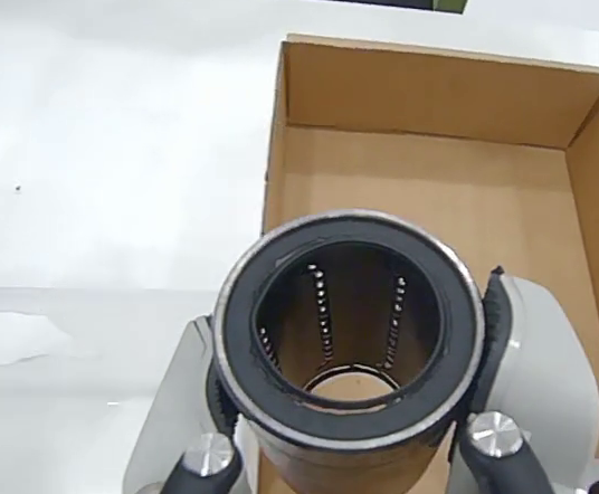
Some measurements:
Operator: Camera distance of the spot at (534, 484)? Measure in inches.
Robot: Around 2.9in
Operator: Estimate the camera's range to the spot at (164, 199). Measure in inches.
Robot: Around 14.1in
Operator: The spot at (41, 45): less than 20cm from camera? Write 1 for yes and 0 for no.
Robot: 0
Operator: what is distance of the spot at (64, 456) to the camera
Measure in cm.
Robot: Around 27.2cm
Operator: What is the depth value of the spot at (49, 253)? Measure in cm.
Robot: Around 33.6cm
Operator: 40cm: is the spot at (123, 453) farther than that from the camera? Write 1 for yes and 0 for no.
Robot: 0
